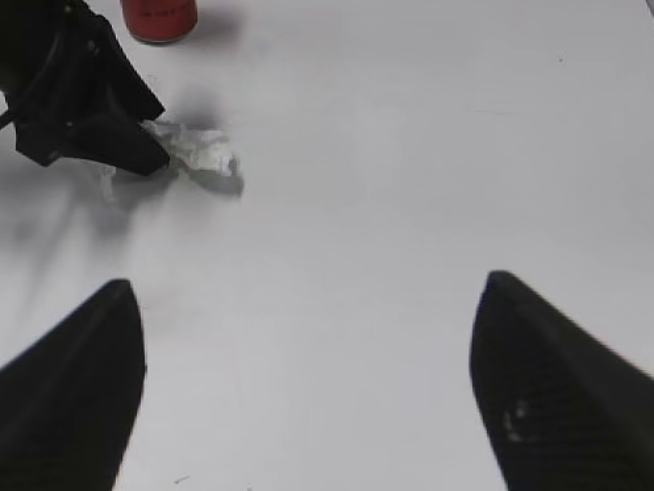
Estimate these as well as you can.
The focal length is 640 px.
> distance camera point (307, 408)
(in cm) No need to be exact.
About 33 cm.
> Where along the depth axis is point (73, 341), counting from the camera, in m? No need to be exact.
About 0.09 m.
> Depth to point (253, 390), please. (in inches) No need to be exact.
About 13 in.
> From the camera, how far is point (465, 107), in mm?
About 449 mm.
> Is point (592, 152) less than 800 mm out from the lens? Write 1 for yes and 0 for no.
1
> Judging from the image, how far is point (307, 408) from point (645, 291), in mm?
About 195 mm.
